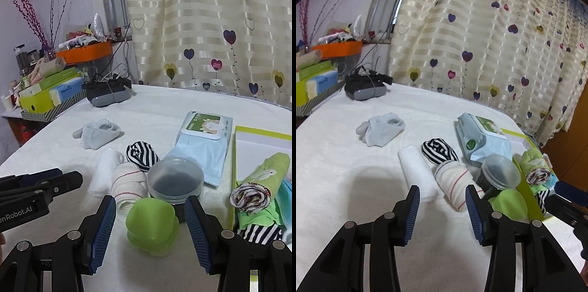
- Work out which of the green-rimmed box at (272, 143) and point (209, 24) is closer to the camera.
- the green-rimmed box at (272, 143)
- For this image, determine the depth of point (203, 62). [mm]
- 657 millimetres
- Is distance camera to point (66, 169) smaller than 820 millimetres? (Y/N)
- Y
